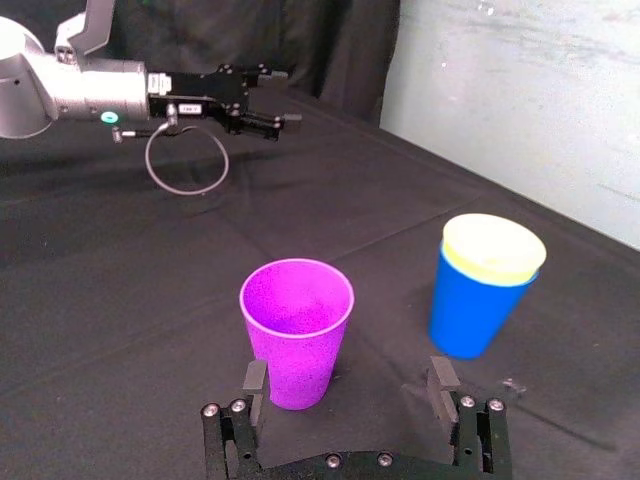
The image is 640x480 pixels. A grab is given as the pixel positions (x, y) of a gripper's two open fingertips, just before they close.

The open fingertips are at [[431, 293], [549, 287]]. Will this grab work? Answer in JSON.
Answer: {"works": true}

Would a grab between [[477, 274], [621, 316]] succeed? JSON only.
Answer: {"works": false, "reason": "finger_hits_object"}

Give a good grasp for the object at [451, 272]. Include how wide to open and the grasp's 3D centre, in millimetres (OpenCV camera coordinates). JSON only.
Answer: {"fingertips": [[421, 254], [544, 299]], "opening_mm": 85, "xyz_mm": [108, 20, 272]}

